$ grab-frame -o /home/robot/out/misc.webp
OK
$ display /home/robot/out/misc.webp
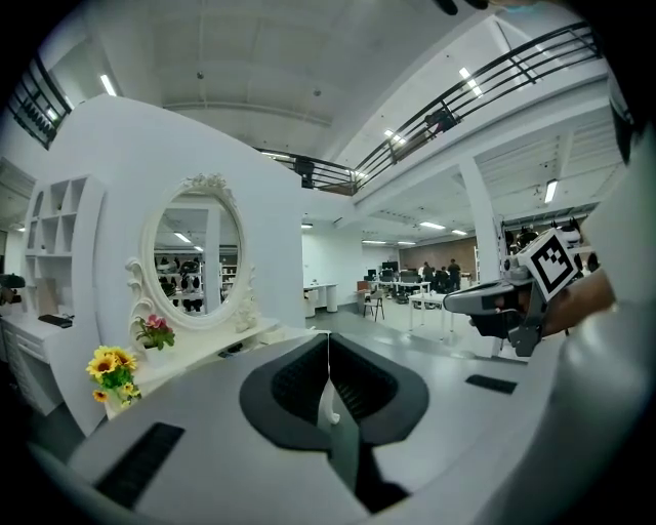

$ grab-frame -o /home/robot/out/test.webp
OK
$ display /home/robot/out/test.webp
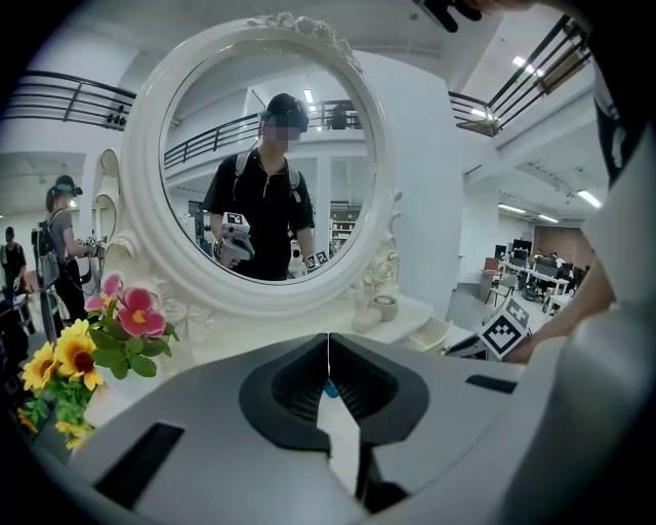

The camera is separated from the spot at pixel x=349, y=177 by 2.49 m.
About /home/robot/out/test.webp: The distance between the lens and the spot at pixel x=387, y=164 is 0.34 m.
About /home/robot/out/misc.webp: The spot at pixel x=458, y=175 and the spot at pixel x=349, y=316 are 3.80 m apart.
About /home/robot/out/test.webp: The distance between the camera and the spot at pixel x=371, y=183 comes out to 0.37 m.
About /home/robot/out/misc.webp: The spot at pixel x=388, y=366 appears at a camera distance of 0.06 m.
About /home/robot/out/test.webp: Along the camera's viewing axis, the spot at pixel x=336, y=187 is 2.57 m out.
